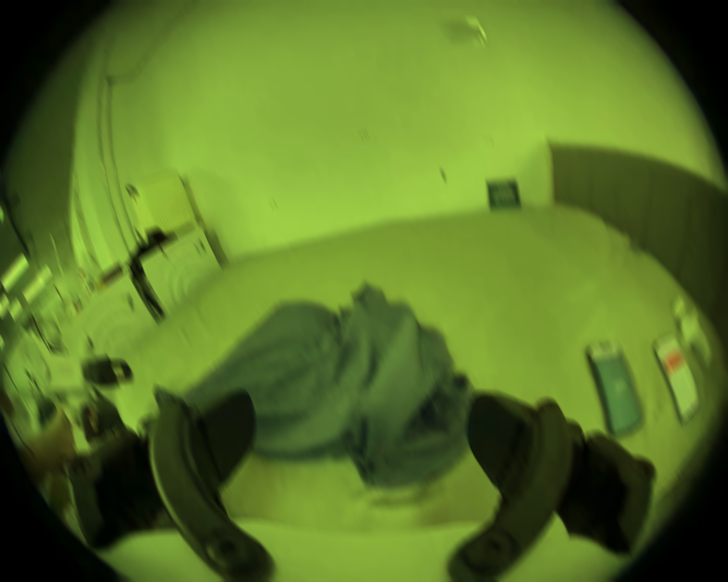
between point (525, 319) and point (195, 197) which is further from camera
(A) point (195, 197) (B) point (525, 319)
A
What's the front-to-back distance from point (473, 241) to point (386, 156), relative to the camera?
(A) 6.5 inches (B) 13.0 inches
B
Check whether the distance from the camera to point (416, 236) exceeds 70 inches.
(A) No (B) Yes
A
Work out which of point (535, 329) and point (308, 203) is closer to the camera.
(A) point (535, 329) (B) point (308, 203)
A
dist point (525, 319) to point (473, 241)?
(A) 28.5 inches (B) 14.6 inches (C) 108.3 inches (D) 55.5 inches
B
